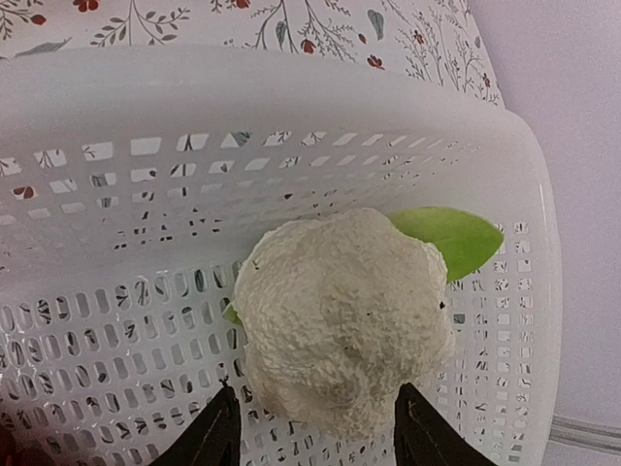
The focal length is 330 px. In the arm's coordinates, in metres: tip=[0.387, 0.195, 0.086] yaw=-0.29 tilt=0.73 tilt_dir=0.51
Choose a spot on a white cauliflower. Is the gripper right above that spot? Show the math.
White cauliflower: at (340, 295)
Going straight down, the gripper lands at: (289, 382)
Error right in the image ≈ 0.016 m
Error up in the image ≈ 0.032 m
Image right, in the arm's axes = (cos(yaw), sin(yaw)) = (cos(-0.29), sin(-0.29)) = (0.958, -0.286)
Image up, in the arm's axes = (-sin(yaw), cos(yaw)) = (0.286, 0.958)
Move = error right × image right + error up × image up = 0.016 × (0.958, -0.286) + 0.032 × (0.286, 0.958) = (0.024, 0.026) m
Target = tip + move = (0.387, 0.195) + (0.024, 0.026) = (0.411, 0.221) m
Distance to move = √(0.024² + 0.026²) = 0.035 m
Lined up (within 0.02 m)? 0.035 ≥ 0.02, so no
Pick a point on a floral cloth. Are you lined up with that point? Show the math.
Floral cloth: at (425, 39)
Going straight down, the gripper lands at: (289, 382)
Error right in the image ≈ 0.177 m
Error up in the image ≈ 0.242 m
Image right, in the arm's axes = (cos(yaw), sin(yaw)) = (cos(-0.29), sin(-0.29)) = (0.958, -0.286)
Image up, in the arm's axes = (-sin(yaw), cos(yaw)) = (0.286, 0.958)
Move = error right × image right + error up × image up = 0.177 × (0.958, -0.286) + 0.242 × (0.286, 0.958) = (0.239, 0.181) m
Target = tip + move = (0.387, 0.195) + (0.239, 0.181) = (0.626, 0.376) m
Distance to move = √(0.239² + 0.181²) = 0.300 m
Lined up (within 0.02 m)? 0.300 ≥ 0.02, so no
